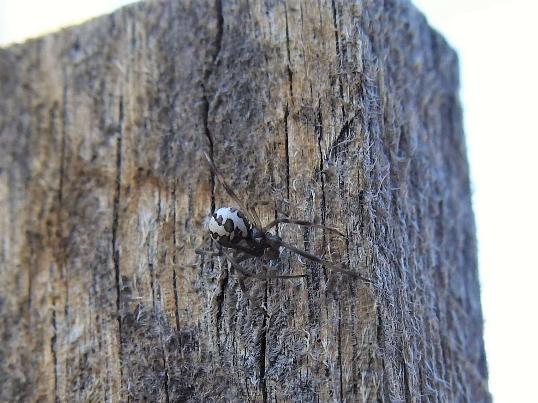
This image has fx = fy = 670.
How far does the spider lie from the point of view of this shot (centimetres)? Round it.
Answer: 8 centimetres
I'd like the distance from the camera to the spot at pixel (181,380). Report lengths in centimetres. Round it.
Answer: 7 centimetres
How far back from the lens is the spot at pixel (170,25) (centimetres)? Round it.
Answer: 8 centimetres
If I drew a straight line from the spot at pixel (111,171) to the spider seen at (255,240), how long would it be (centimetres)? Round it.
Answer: 2 centimetres
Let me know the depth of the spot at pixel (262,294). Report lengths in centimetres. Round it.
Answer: 7 centimetres
